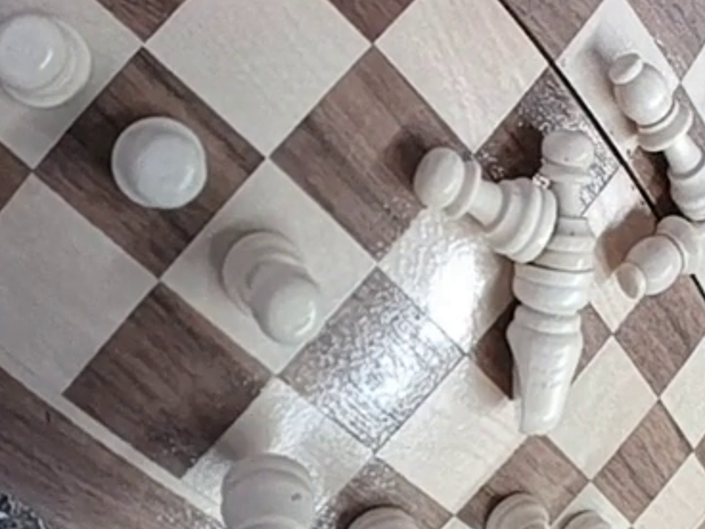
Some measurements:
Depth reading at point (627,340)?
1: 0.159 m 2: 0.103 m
1: 0.159 m
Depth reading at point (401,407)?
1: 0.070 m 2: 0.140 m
2: 0.140 m
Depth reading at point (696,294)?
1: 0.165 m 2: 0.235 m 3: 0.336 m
1: 0.165 m
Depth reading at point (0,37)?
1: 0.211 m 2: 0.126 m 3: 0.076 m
3: 0.076 m
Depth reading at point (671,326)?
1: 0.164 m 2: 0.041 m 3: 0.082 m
1: 0.164 m
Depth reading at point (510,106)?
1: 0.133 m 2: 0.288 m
1: 0.133 m
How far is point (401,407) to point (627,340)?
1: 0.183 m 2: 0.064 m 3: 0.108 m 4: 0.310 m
2: 0.064 m
